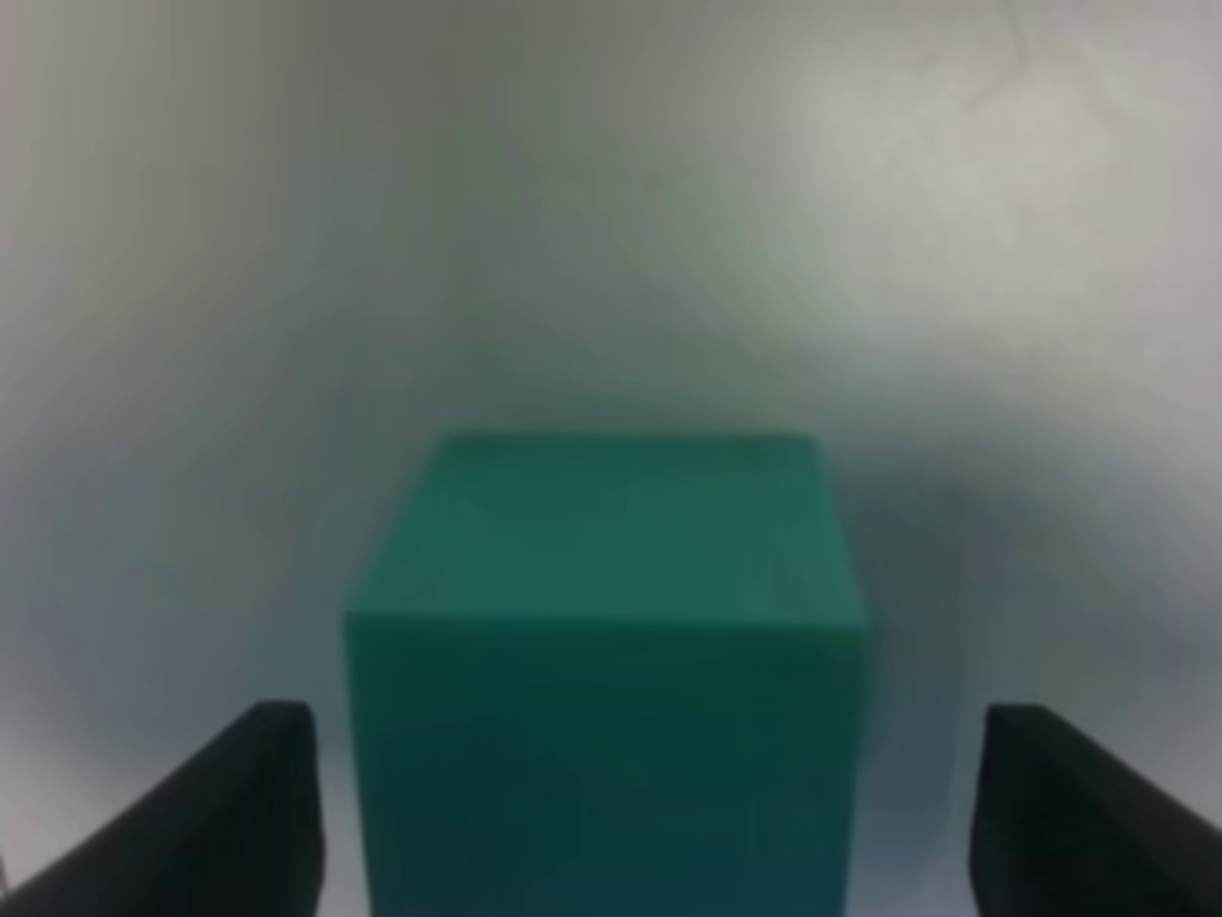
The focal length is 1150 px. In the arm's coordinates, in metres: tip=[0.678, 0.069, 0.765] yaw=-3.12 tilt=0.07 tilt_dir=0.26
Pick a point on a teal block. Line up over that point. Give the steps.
Teal block: at (608, 629)
Going straight down, the gripper lands at: (652, 748)
Offset right in the image ≈ -0.003 m
Offset up in the image ≈ 0.026 m
Image right, in the arm's axes = (cos(yaw), sin(yaw)) = (cos(-3.12), sin(-3.12)) = (-1.000, -0.022)
Image up, in the arm's axes = (-sin(yaw), cos(yaw)) = (0.022, -1.000)
Move = offset right × image right + offset up × image up = -0.003 × (-1.000, -0.022) + 0.026 × (0.022, -1.000) = (0.004, -0.026) m
Goal = tip + move = (0.678, 0.069) + (0.004, -0.026) = (0.682, 0.043) m
Length of the move = √(0.004² + (-0.026)²) = 0.026 m
Lined up already (within 0.02 m)? 0.026 ≥ 0.02, so no
